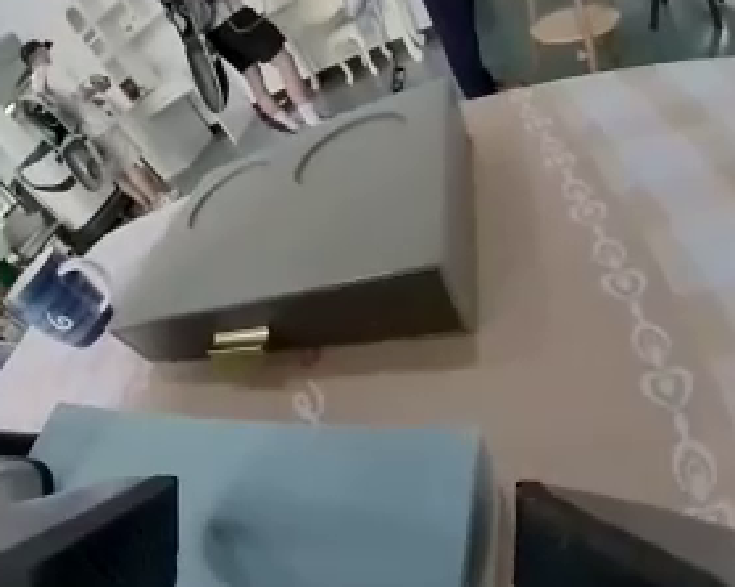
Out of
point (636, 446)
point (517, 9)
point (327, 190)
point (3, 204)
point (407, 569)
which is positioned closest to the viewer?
point (407, 569)

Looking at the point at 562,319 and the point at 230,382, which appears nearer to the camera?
the point at 562,319

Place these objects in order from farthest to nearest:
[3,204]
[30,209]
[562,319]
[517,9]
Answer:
[3,204], [30,209], [517,9], [562,319]

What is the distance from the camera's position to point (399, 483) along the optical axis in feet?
0.303

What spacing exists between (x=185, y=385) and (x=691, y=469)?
0.260m

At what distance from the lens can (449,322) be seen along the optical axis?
17.0 centimetres

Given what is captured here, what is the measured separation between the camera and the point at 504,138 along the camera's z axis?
254 mm

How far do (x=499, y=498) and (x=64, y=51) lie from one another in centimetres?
443.1

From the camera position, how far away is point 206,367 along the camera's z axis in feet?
0.789

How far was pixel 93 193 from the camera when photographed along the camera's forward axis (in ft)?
9.630

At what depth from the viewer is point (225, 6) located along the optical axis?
5.449 ft

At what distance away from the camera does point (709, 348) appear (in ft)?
0.399

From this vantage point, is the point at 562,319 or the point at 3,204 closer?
the point at 562,319

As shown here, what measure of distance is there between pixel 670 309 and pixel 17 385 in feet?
2.010

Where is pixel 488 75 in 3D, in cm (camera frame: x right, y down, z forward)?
(47.4, -84.2, 140.0)

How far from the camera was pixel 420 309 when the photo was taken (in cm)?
16.6

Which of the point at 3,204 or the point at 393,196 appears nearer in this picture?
the point at 393,196

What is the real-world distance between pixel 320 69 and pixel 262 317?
9.556 feet

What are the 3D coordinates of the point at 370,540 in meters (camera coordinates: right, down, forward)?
(0.001, 0.059, 0.087)

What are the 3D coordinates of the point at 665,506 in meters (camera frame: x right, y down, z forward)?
(0.093, 0.066, 0.100)

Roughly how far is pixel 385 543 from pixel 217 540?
0.052 metres

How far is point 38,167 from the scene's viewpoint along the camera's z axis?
2554mm

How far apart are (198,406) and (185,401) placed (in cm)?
1.5
